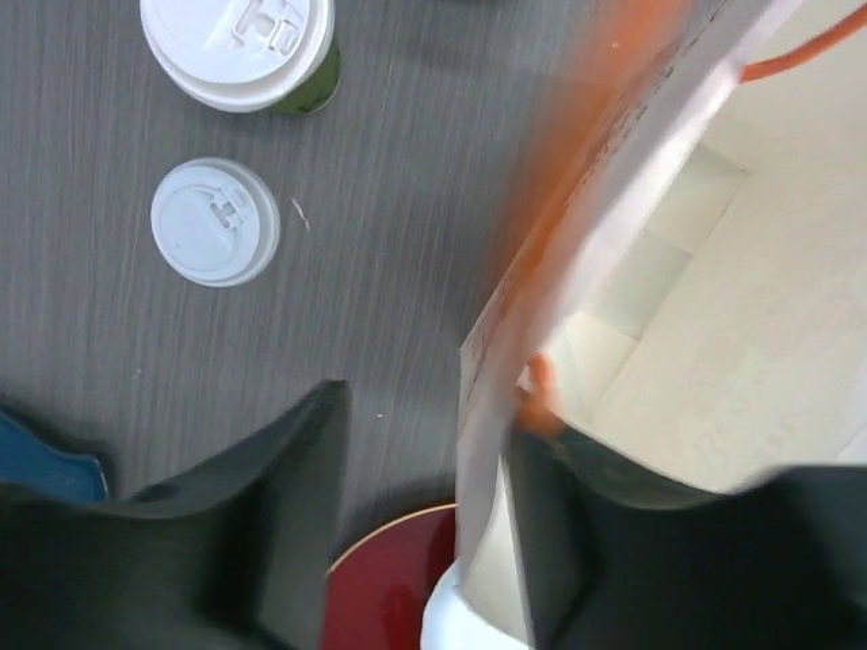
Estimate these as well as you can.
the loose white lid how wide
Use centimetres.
8.7
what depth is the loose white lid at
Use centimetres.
36.2
